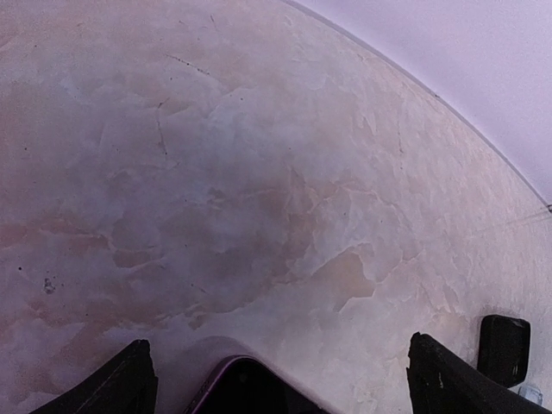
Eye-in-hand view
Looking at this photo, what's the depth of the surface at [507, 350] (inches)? It's about 9.0 in away.
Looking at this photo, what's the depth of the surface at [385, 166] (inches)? It's about 7.6 in away.
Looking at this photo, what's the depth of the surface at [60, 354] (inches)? It's about 3.2 in away.
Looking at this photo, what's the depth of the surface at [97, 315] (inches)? It's about 3.6 in away.
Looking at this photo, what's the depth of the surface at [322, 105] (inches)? It's about 7.0 in away.
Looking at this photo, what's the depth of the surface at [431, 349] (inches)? It's about 3.1 in away.
